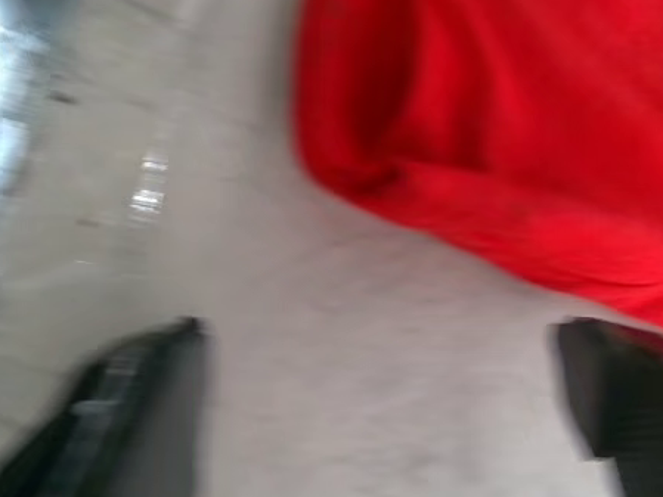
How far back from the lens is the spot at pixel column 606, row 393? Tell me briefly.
The camera sees the spot at pixel column 606, row 393 at a depth of 8.6 centimetres.
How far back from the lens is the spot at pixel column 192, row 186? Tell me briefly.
The camera sees the spot at pixel column 192, row 186 at a depth of 11.1 centimetres.
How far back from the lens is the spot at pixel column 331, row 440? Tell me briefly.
The camera sees the spot at pixel column 331, row 440 at a depth of 12.1 centimetres.
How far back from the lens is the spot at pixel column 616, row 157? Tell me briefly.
The camera sees the spot at pixel column 616, row 157 at a depth of 15.5 centimetres.
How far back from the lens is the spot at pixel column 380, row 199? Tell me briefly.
The camera sees the spot at pixel column 380, row 199 at a depth of 12.0 centimetres.
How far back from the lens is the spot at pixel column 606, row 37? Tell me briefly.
The camera sees the spot at pixel column 606, row 37 at a depth of 15.7 centimetres.
